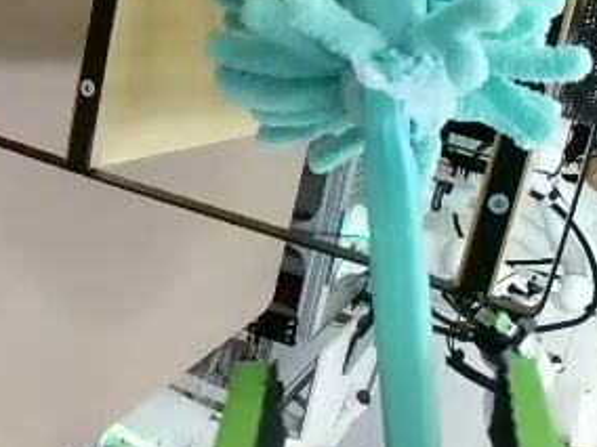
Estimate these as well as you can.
[request] Looking at this photo, what's the depth of point (x=354, y=357)? (Unit: centimetres) Tell me briefly.
[reply] Maybe 255.3 centimetres.
[request] How much distance separates the camera from point (x=253, y=261)? (Unit: centimetres) Tell me briefly.
[reply] Depth: 106.8 centimetres.
[request] Judging by depth only, is point (x=408, y=326) nearer to the viewer than point (x=507, y=217)? Answer yes or no.
[reply] Yes
[request] Check if point (x=358, y=317) is closer to camera than point (x=221, y=336). Answer yes or no.
[reply] No
[request] I'd like the distance from the camera to point (x=360, y=387). (Unit: centimetres) Tell me briefly.
[reply] Roughly 282.1 centimetres.
